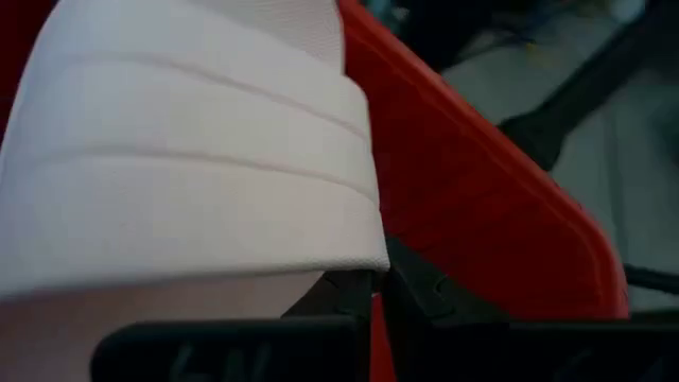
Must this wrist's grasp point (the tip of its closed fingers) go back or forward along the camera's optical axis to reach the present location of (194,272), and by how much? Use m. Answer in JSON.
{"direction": "back", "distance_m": 0.032}

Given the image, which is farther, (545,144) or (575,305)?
(545,144)

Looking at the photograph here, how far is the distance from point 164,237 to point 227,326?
52 mm

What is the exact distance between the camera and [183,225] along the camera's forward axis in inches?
3.13

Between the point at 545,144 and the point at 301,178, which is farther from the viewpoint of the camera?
the point at 545,144

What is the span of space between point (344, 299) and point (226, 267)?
0.102 feet

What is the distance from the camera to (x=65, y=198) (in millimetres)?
78

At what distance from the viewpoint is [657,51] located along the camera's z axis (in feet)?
1.218

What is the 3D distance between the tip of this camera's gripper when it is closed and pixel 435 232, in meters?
0.267

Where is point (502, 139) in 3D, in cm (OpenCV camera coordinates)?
(12.4, -4.2, 26.5)

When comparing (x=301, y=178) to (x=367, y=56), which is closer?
(x=301, y=178)

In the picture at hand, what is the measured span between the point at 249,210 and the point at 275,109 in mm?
30

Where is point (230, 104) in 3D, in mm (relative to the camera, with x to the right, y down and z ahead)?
(-29, -23, 90)

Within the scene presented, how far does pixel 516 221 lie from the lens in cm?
30.6

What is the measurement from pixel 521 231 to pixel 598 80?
0.218 meters

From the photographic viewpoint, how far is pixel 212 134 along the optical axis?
0.087 m

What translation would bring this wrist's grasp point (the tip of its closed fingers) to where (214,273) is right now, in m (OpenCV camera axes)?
(-0.039, -0.001, -0.031)

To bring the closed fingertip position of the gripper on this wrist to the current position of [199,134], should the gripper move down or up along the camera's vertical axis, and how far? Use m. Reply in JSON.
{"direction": "up", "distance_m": 0.034}

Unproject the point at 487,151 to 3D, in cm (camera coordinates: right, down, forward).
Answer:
(11.4, -3.4, 26.9)

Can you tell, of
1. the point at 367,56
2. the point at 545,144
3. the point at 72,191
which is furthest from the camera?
the point at 545,144

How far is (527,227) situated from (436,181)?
90 mm

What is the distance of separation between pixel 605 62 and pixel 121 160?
1.574ft

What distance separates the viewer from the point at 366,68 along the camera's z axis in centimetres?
25.4

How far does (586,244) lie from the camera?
0.923 feet

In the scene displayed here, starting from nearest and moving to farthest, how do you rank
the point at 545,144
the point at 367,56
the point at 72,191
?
the point at 72,191 < the point at 367,56 < the point at 545,144

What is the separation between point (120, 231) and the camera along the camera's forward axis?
0.254ft

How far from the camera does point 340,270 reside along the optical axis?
79mm
